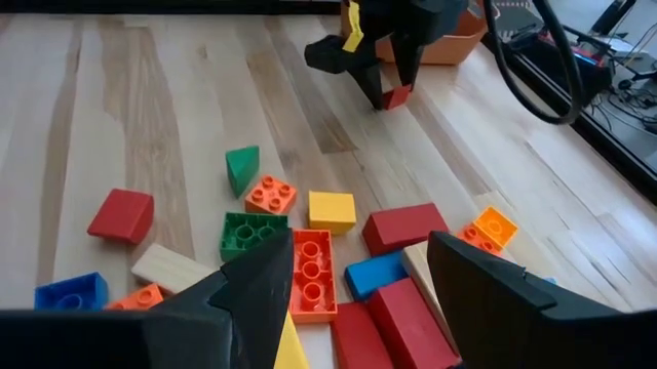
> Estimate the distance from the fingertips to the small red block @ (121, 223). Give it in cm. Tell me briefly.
Estimated at 20.3cm.
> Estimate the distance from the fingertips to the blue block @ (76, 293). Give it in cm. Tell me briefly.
Estimated at 19.8cm.
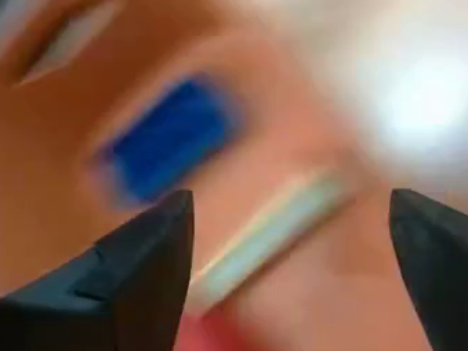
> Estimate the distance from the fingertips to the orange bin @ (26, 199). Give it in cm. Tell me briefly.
Estimated at 14.5cm.
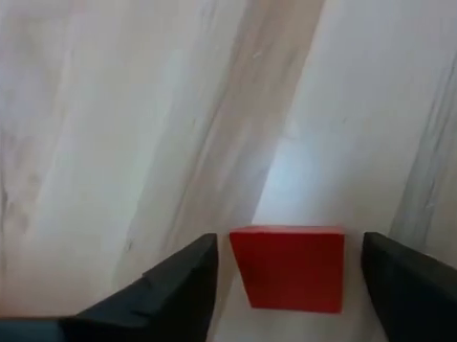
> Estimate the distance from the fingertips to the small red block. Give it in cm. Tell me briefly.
Estimated at 0.5cm.
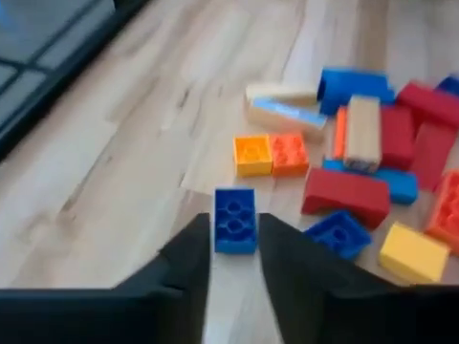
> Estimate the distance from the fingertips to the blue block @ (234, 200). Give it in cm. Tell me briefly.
Estimated at 14.4cm.
